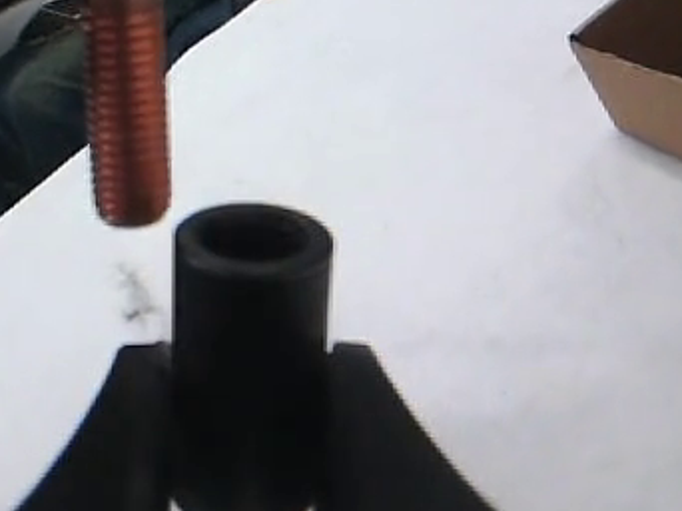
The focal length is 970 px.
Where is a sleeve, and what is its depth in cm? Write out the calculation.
Location: (252, 314)
Endpoints: (169, 366), (325, 371)
Span in pixels = sqrt((325 - 169)^2 + (371 - 366)^2) = 156 px
Real span ≈ 1.7 cm
Distance = focal length * real span / span in pixels = 970 * 1.7 / 156 = 10.6 cm
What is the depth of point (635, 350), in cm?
31.7
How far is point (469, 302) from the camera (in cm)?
37.3
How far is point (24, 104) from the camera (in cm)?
152.6
